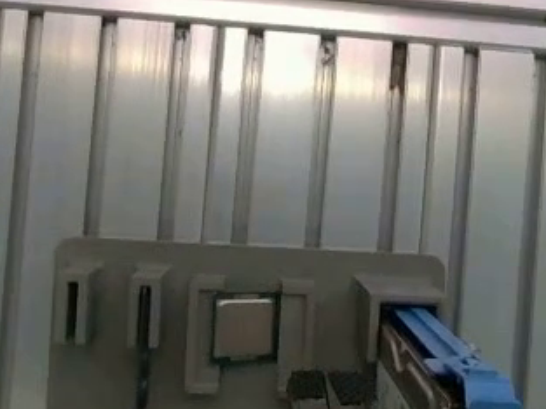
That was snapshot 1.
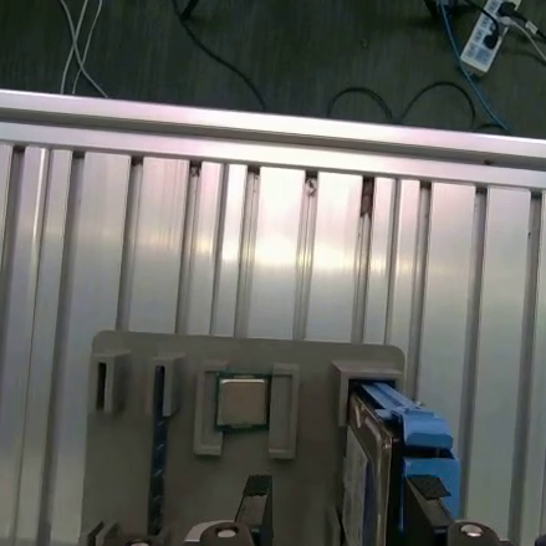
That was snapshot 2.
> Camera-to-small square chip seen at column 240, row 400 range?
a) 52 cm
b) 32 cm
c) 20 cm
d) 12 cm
b
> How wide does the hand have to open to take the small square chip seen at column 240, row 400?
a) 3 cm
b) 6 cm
a
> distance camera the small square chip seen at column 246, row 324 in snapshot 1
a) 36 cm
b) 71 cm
a
